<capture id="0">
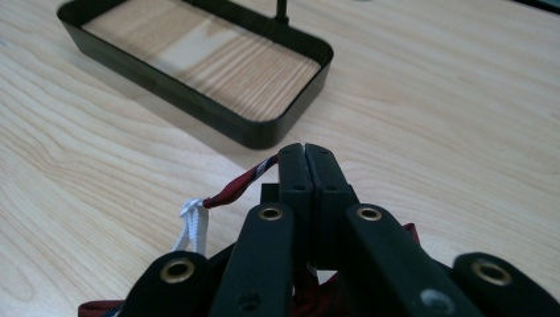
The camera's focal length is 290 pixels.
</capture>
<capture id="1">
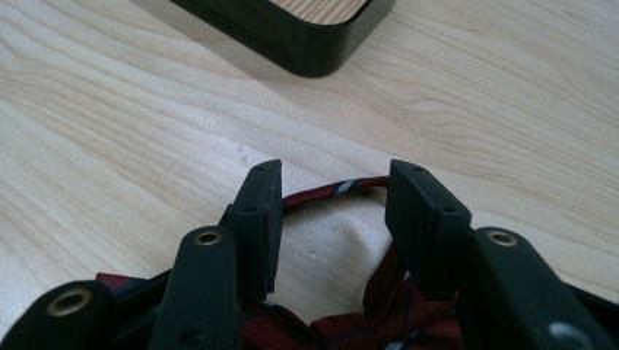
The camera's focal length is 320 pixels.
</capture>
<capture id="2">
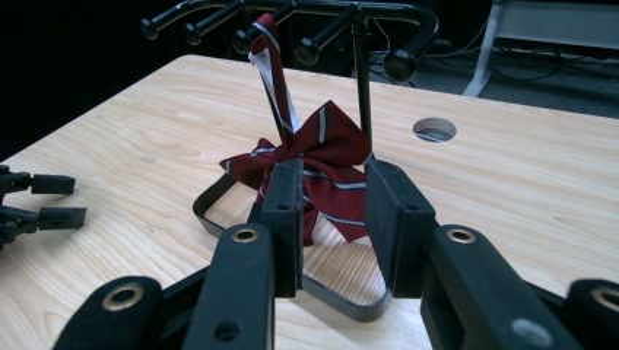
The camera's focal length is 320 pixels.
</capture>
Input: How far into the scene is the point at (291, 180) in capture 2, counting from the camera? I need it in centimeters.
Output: 9.4 cm or so.
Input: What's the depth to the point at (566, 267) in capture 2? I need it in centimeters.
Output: 24.1 cm, roughly.
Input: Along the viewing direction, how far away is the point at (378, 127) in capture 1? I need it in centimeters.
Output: Roughly 14.5 cm from the viewpoint.
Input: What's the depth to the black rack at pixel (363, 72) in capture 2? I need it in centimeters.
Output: It's roughly 19.9 cm from the lens.
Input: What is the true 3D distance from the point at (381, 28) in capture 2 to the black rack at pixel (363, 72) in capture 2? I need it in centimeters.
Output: Straight line: 181.7 cm.
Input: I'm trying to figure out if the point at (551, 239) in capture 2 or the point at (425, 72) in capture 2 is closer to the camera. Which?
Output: Looks like the point at (551, 239) in capture 2.
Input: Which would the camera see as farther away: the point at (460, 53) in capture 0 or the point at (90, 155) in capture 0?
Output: I think the point at (460, 53) in capture 0.
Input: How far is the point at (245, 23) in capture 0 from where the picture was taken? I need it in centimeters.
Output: That's 24.6 cm.
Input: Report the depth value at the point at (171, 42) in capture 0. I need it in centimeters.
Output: Somewhere near 23.4 cm.
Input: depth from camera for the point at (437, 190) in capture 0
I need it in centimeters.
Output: The camera is 18.6 cm from the point at (437, 190) in capture 0.
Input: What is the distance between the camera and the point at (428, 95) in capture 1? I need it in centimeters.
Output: Its depth is about 15.9 cm.
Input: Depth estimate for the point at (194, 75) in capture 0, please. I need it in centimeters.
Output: 21.5 cm from the camera.
